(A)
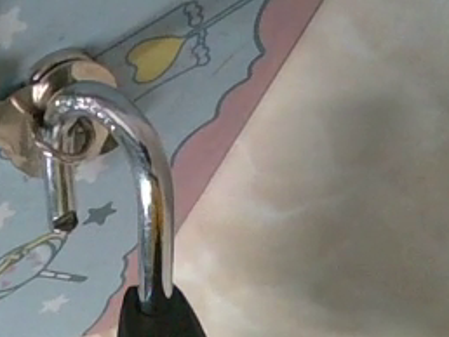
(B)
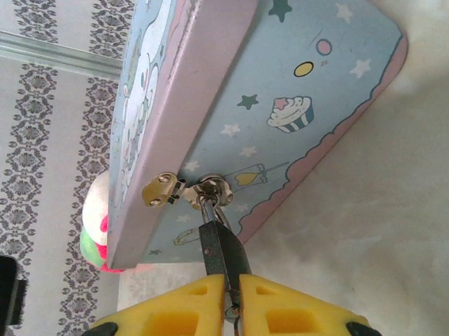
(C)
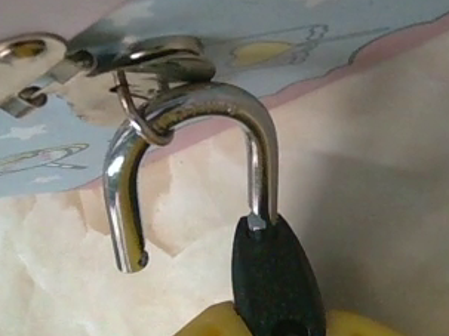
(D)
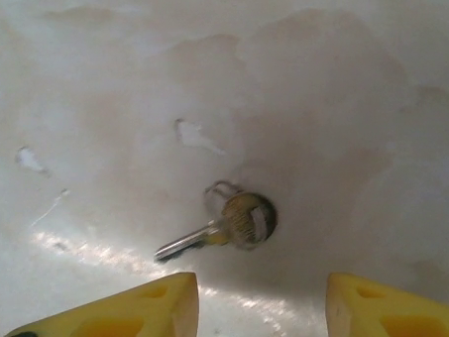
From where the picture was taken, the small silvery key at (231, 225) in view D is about 116mm away.
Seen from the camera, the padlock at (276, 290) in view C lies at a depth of 89mm.
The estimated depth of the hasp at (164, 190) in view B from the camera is 125mm.
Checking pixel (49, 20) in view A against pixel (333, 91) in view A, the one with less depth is pixel (49, 20) in view A.
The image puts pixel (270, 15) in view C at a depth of 71mm.
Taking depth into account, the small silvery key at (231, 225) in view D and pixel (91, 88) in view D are 58mm apart.
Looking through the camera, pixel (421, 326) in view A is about 109mm away.
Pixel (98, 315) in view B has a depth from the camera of 665mm.
